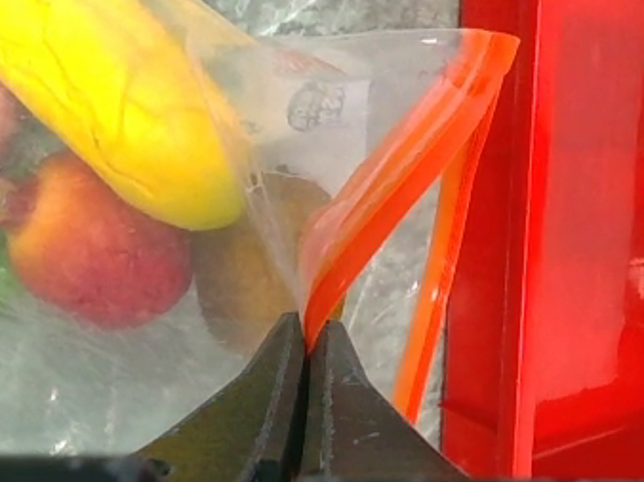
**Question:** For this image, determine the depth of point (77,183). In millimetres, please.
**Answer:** Its depth is about 265 mm.

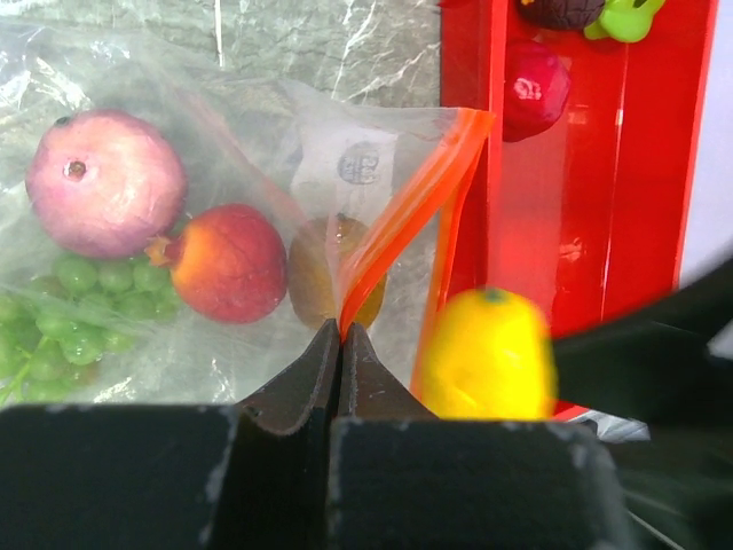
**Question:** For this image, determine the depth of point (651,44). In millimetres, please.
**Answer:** Its depth is about 460 mm.

